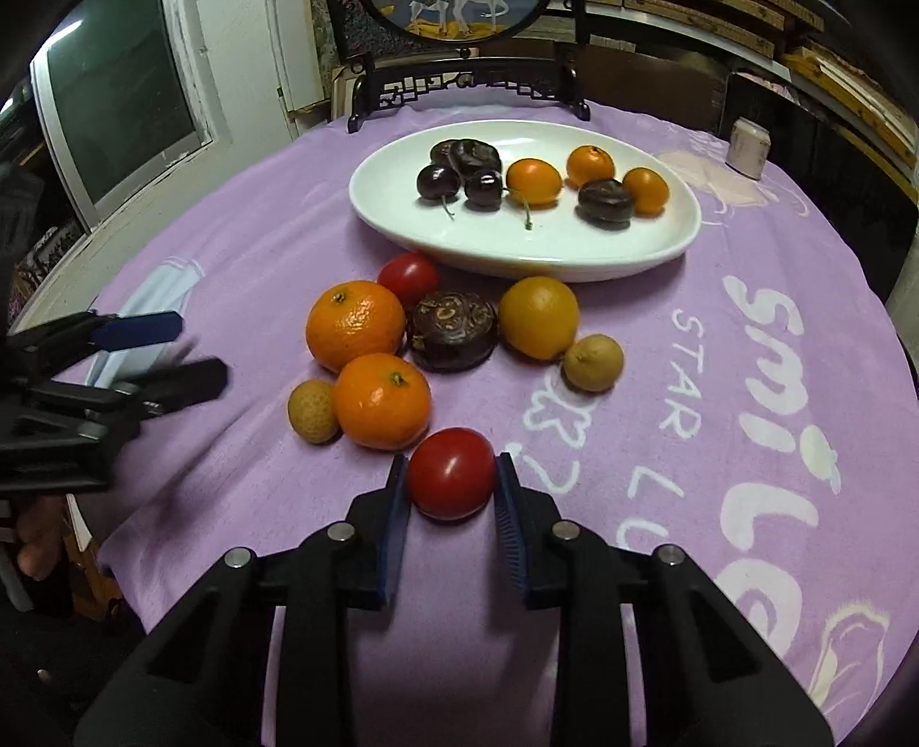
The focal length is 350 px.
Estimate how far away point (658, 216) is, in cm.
21.0
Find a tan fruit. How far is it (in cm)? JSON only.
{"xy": [311, 413], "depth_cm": 12.9}
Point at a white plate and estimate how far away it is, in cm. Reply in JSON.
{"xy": [566, 247], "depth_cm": 19.6}
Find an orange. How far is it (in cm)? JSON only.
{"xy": [359, 317], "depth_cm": 13.9}
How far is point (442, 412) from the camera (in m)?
0.14
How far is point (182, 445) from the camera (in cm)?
13.8
